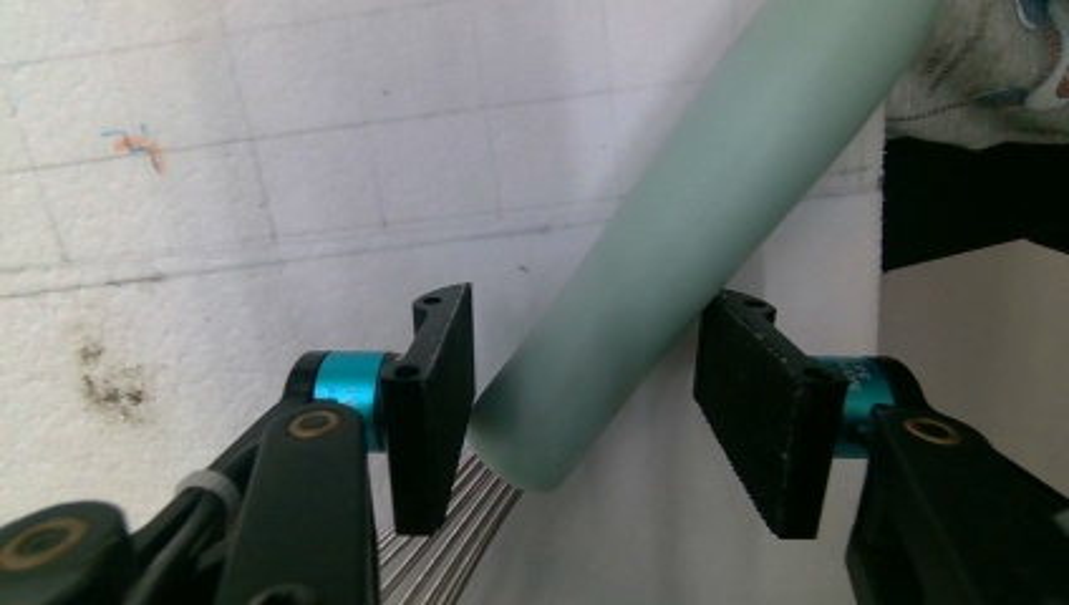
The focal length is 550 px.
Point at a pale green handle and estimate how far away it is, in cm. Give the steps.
Position in the image: (818, 56)
Edges: (644, 177), (744, 259)
Apparent span = sqrt((744 - 644)**2 + (259 - 177)**2) = 129 px
Physical span ~ 2.0 cm
Depth = focal length * physical span / apparent span = 550 * 2.0 / 129 = 8.5 cm
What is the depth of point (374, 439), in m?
0.07
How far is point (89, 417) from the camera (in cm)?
12.5
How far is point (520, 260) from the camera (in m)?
0.11
